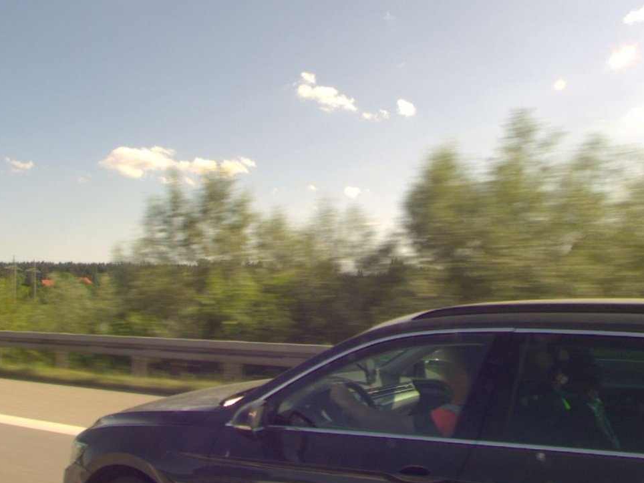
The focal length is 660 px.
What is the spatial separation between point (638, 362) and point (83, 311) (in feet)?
70.7

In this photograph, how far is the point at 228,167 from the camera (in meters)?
17.8

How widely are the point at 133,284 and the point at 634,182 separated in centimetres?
1248

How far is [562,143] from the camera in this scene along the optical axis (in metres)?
15.1

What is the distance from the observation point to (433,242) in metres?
13.4

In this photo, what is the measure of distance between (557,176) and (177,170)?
959 centimetres

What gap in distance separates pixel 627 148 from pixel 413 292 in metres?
6.69

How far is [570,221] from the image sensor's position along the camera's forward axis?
13439 millimetres

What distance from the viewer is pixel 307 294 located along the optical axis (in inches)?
567

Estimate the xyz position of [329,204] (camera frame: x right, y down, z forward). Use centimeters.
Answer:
(19, -85, 1578)

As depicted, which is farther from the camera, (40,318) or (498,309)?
(40,318)

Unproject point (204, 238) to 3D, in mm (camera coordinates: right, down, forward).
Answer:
(-3478, -84, 19419)

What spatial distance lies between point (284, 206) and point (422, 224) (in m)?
4.69

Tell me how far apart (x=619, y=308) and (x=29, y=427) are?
30.3 ft

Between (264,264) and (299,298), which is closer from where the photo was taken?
(299,298)

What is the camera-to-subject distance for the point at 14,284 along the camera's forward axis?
23.6 meters

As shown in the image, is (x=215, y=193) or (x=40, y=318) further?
(x=40, y=318)

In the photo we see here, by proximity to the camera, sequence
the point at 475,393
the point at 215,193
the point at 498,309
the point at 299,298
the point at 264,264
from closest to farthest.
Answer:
the point at 475,393 → the point at 498,309 → the point at 299,298 → the point at 264,264 → the point at 215,193

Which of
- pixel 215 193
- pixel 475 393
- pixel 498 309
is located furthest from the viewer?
pixel 215 193

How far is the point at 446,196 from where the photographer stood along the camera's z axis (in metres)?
13.1

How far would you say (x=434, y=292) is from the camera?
12803 millimetres

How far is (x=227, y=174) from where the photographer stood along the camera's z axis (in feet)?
58.1

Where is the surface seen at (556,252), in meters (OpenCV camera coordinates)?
(4.29, 0.19, 12.12)
